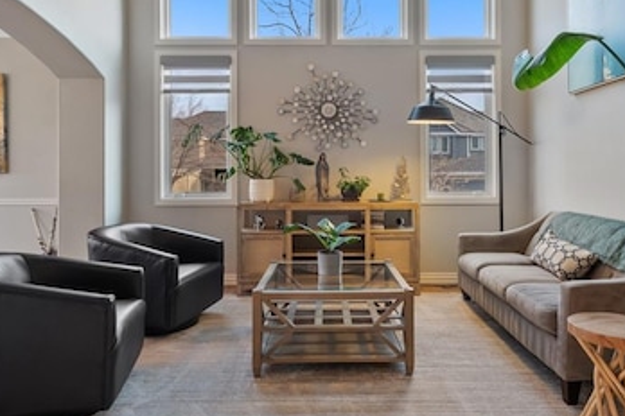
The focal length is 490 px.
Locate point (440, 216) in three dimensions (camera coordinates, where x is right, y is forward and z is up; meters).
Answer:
(1.38, 5.18, -0.07)

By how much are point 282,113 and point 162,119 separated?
1.30m

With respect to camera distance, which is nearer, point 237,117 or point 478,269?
point 478,269

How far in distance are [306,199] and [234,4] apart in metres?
2.22

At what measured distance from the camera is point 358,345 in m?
3.32

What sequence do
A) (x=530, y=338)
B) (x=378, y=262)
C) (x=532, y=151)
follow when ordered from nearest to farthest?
(x=530, y=338) < (x=378, y=262) < (x=532, y=151)

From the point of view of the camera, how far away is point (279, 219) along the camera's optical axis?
16.5ft

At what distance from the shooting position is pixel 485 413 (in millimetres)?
2504

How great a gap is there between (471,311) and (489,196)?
4.92ft

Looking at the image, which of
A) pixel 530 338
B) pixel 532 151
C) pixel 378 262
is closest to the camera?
pixel 530 338

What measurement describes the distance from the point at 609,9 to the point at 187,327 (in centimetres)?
393

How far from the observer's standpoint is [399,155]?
514cm

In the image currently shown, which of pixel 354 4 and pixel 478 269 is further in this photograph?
pixel 354 4

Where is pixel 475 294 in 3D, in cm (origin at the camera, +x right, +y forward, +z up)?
(132, 396, -68)

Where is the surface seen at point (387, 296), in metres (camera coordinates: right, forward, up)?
(0.45, 2.94, -0.51)

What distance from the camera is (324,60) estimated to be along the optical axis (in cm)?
508

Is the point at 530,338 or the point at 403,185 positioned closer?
the point at 530,338

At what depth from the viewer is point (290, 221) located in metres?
4.91

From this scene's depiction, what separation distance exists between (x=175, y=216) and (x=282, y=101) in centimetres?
167

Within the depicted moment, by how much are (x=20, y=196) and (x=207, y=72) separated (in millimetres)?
2343

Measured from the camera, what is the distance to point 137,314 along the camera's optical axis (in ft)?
9.28

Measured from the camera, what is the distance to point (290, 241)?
4.73 meters

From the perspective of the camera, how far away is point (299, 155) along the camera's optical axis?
5.11 meters
